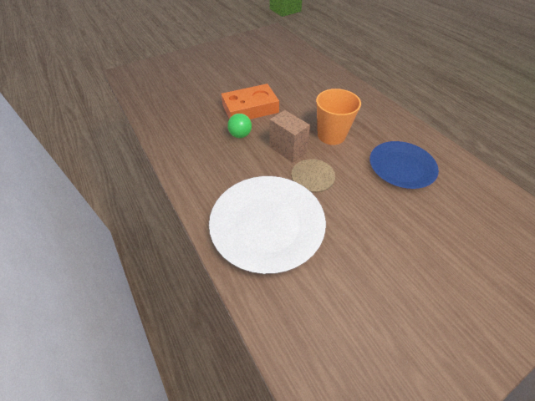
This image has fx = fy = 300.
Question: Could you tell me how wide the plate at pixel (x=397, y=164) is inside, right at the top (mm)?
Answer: approx. 124 mm

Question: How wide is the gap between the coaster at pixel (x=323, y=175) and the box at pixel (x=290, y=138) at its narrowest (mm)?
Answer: approx. 9 mm

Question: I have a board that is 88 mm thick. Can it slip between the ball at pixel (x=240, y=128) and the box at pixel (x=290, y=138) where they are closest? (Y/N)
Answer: N

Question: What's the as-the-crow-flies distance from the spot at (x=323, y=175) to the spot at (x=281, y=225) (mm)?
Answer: approx. 145 mm

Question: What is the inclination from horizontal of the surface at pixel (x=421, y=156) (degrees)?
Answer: approx. 22°

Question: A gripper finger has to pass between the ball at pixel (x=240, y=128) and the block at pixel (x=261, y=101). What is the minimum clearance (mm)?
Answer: approx. 21 mm

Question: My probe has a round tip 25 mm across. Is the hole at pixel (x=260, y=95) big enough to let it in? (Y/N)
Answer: Y

